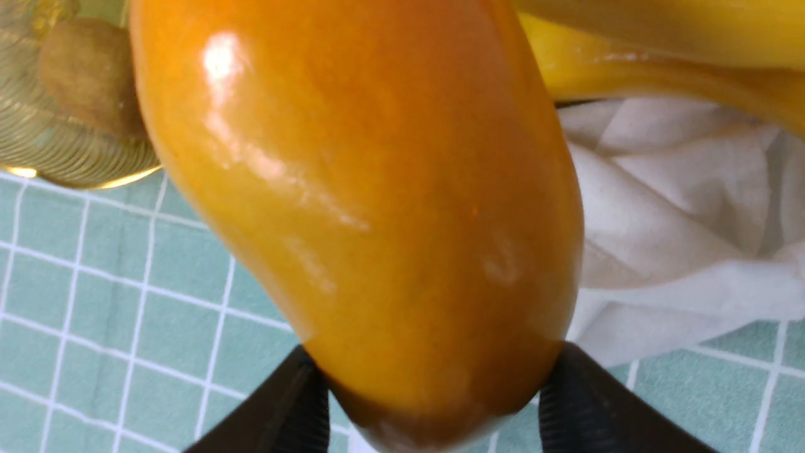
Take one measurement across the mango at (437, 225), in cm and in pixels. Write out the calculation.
Physical span ≈ 5.8 cm
Edges: (209, 225), (583, 225)
Span in the image = 583 - 209 = 374 px
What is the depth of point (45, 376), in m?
0.318
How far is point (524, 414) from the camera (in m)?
0.259
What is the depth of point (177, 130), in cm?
7.4
